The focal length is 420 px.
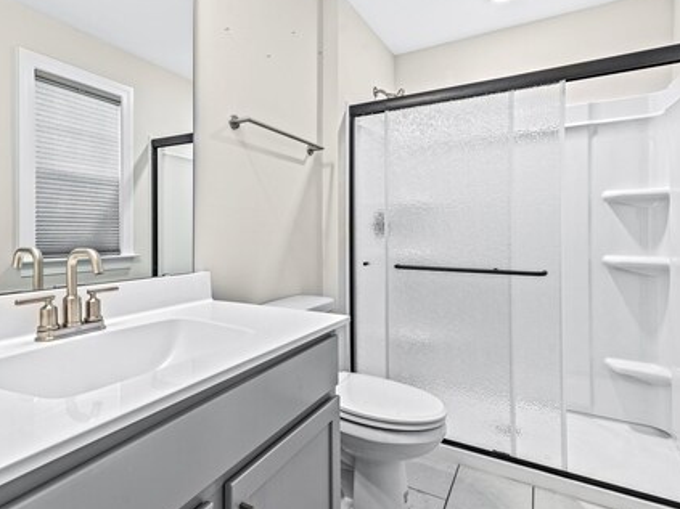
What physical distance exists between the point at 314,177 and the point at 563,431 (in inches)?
60.9

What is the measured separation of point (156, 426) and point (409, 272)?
1.65 m

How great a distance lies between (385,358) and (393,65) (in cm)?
200

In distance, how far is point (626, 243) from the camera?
2.42 m

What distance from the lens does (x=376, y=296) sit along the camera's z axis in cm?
222

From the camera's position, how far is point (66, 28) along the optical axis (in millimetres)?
985

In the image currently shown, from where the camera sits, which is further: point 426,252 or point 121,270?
point 426,252

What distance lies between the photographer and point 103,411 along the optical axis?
51 cm

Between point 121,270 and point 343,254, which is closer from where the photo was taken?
point 121,270

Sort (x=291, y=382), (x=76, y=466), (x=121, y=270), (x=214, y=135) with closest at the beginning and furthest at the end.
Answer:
(x=76, y=466)
(x=291, y=382)
(x=121, y=270)
(x=214, y=135)

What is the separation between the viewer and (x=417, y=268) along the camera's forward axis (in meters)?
2.09

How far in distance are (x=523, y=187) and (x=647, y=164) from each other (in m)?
1.00

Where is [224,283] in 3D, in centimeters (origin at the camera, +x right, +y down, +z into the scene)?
(-43, 10, 154)

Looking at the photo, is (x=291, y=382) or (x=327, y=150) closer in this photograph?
(x=291, y=382)

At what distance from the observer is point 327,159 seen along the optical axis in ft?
7.31

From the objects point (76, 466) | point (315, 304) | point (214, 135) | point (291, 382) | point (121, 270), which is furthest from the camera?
point (315, 304)

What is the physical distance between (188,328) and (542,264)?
1447mm

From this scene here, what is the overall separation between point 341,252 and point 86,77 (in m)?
1.46

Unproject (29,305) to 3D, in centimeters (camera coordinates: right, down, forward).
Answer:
(-69, 11, 89)

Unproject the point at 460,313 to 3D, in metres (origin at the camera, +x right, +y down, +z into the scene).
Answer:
(0.54, 0.27, 2.00)

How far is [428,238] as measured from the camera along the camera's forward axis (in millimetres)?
2067

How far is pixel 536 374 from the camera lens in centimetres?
186

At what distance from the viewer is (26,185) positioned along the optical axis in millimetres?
904
